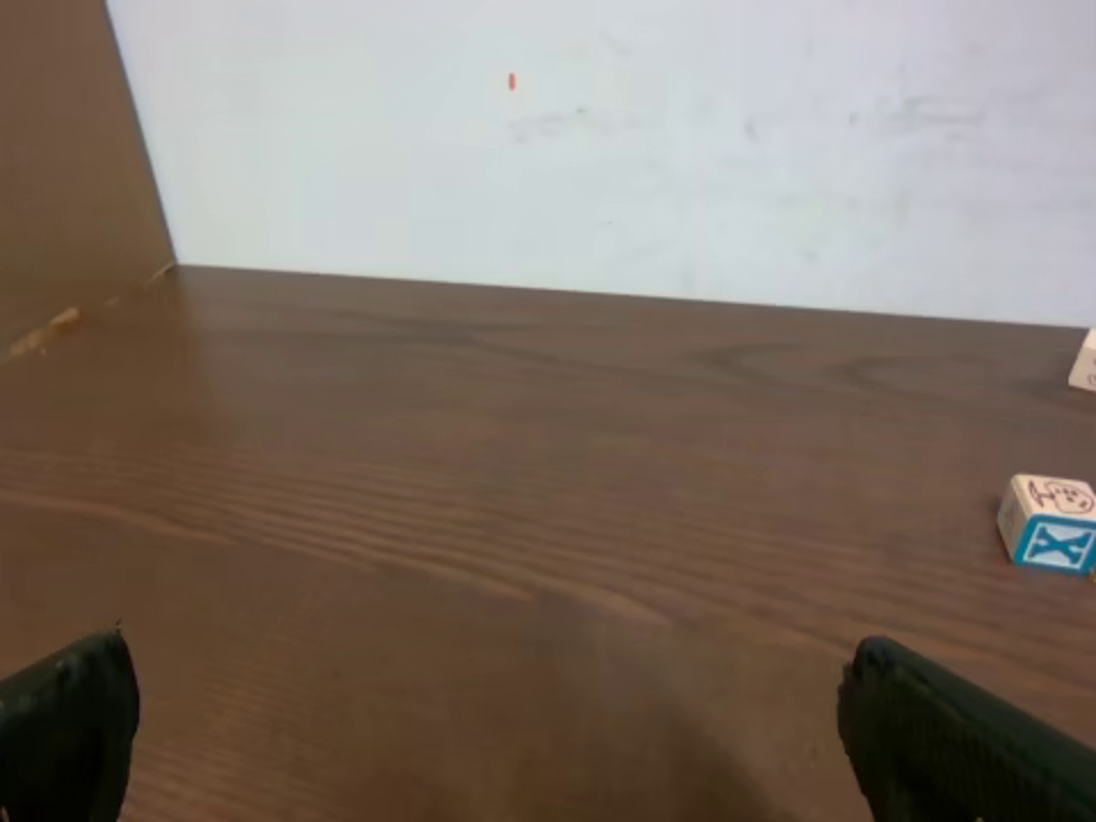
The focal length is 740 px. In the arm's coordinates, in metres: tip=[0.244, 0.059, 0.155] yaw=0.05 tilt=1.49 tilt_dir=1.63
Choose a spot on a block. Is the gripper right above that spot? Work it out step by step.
Block: pixel (1056, 526)
Spot straight below the gripper: below the image
Offset right in the image ≈ 0.240 m
Offset up in the image ≈ 0.184 m
Image right, in the arm's axes = (cos(yaw), sin(yaw)) = (cos(0.05), sin(0.05)) = (0.999, 0.050)
Image up, in the arm's axes = (-sin(yaw), cos(yaw)) = (-0.050, 0.999)
Move = offset right * image right + offset up * image up = 0.240 * (0.999, 0.050) + 0.184 * (-0.050, 0.999) = (0.231, 0.196) m
Target = tip + move = (0.244, 0.059) + (0.231, 0.196) = (0.475, 0.255) m
Length of the move = sqrt(0.231^2 + 0.196^2) = 0.303 m
Lined up (within 0.02 m)? 0.303 >= 0.02, so no
